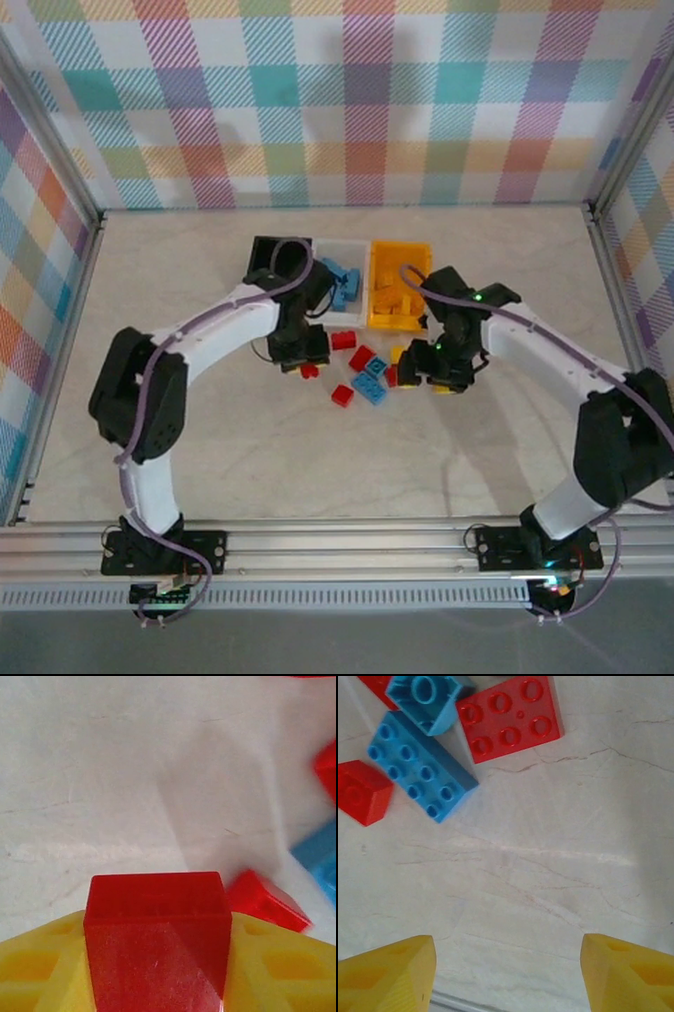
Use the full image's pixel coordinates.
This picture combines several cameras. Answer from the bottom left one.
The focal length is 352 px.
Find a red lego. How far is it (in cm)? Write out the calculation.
Position in the image: (155, 941)
Edge pixels: (86, 941), (230, 941)
Apparent size = 230 - 86 = 144 px
Physical size ≈ 3.0 cm
Distance = focal length × physical size / apparent size = 352 × 3.0 / 144 = 7.3 cm
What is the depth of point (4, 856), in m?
0.145
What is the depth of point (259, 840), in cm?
16.2
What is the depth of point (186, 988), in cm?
8.0
